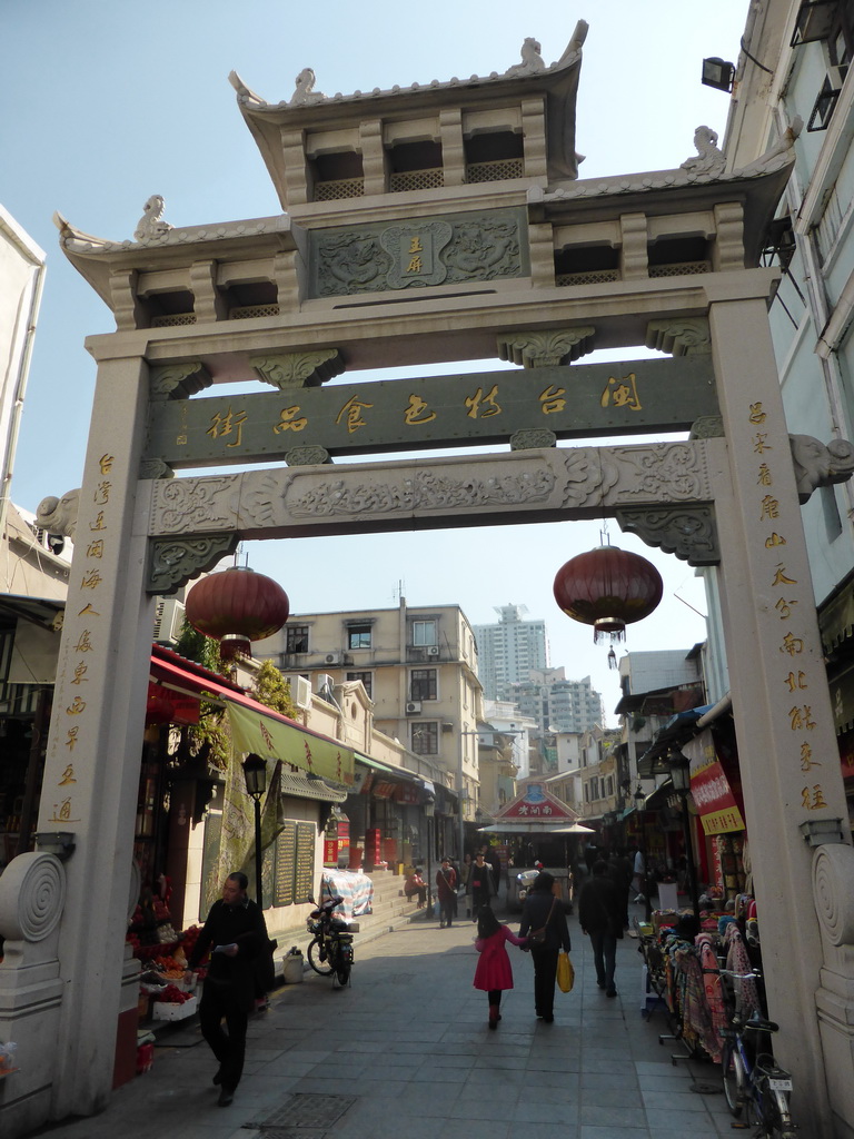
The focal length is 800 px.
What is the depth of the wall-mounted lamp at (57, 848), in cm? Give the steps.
Edges: (34, 846), (76, 847)
Actual span ≈ 31.4 cm
Apparent span = sqrt((76 - 34)^2 + (847 - 846)^2) = 42 px
Distance = focal length * actual span / apparent span = 800 * 31.4 / 42 = 598.1 cm
